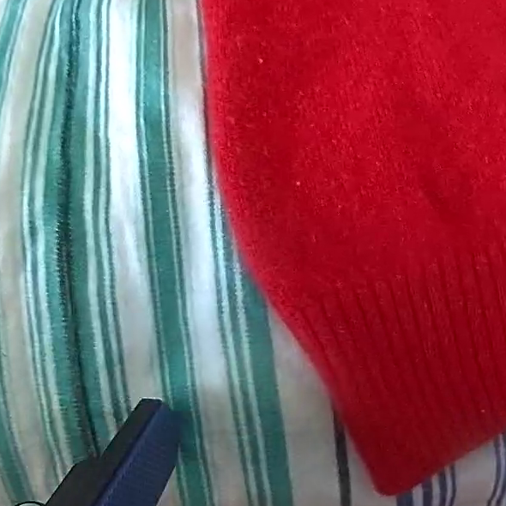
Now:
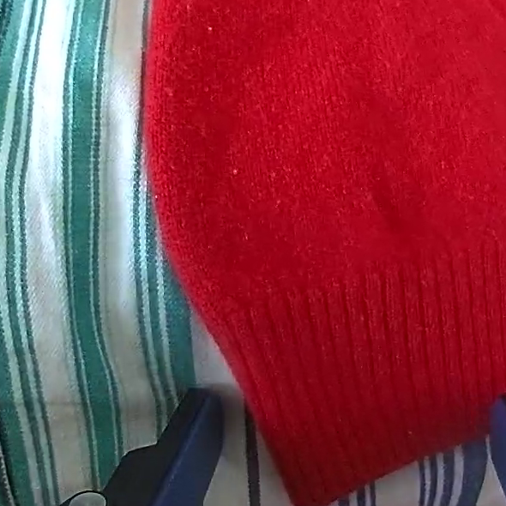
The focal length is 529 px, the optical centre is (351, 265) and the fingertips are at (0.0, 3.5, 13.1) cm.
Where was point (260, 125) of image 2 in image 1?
[316, 141]
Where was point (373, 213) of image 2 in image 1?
[426, 209]
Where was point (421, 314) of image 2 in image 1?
[479, 298]
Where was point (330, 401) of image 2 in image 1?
[404, 386]
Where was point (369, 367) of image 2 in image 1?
[437, 350]
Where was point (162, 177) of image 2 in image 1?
[233, 193]
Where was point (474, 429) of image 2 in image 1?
out of view
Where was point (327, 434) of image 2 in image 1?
[404, 417]
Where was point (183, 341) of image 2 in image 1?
[262, 341]
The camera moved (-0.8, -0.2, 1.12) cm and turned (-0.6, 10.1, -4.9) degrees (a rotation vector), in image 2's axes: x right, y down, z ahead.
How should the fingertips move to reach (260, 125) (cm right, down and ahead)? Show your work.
Match in image 1: (316, 141)
Lens distortion: too large to triangulate
Depth ≈ 12.2 cm
Right of the camera = (x - centre x) * depth / focal length = (260 - 351) * 12.2 / 529 = -2.1 cm
Down from the camera = (y - centre y) * depth / focal length = (125 - 265) * 12.2 / 529 = -3.2 cm
Offset = (right, down, depth) - fingertips = (-2.1, -3.2, 12.2) - (0.0, 3.5, 13.1) = (-2.1, -6.7, -0.9) cm
Would the fingertips close on that exact spot? no
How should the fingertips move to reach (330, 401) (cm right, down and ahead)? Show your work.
Match in image 1: (404, 386)
Lens distortion: small
Corrected for the turn = (404, 386) rotated by (0.6, -10.1, 4.9) degrees = (300, 380)
Disparity in x = 300 - 330 = -30 px
Pixels from centre = 300 - 351 = -51 px
Depth = (focal length * move right - pixels from centre * move ahead) / disparity = (529 * (-0.8) - (-51) * 1.12) / (-30) = (-423.2 - (-57.12)) / (-30) = -366.08 / (-30) = 12.2 cm
Right of the camera = (x - centre x) * depth / focal length = (330 - 351) * 12.2 / 529 = -0.5 cm
Down from the camera = (y - centre y) * depth / focal length = (401 - 265) * 12.2 / 529 = 3.1 cm
Offset = (right, down, depth) - fingertips = (-0.5, 3.1, 12.2) - (0.0, 3.5, 13.1) = (-0.5, -0.4, -0.9) cm
Would the fingertips close on that exact spot? yes
